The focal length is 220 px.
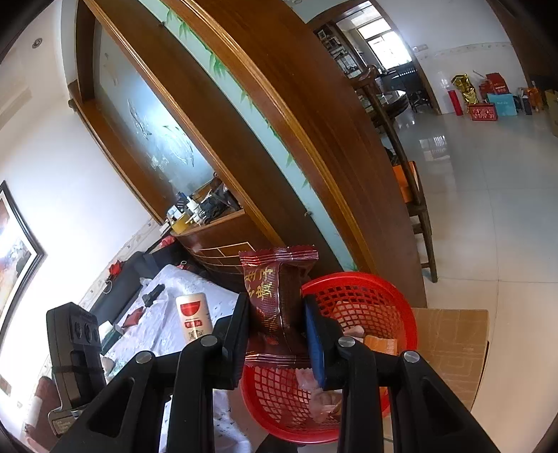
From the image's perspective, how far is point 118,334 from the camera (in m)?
0.63

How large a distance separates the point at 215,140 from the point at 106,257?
1879 millimetres

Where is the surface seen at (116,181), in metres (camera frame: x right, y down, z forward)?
(-1.546, -0.464, 1.659)

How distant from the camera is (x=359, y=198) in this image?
403mm

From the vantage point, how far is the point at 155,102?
69.3 centimetres

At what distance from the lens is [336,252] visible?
0.73 m

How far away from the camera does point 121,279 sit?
4.920ft

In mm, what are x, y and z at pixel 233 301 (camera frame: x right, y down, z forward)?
(-95, 156, 434)

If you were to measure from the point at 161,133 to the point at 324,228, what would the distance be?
83.5cm

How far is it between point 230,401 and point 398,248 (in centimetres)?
54.2

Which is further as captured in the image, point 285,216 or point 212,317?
point 285,216

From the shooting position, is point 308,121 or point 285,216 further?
point 285,216

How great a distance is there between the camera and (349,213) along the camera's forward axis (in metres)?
0.38

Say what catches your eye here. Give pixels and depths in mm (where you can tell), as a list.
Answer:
- dark red snack packet [275, 303]: 97 mm
- white bottle [194, 317]

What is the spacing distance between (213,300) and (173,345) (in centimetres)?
15.9

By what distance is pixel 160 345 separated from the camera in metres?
0.46

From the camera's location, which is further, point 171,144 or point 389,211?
point 171,144

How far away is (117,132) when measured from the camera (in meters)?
1.23
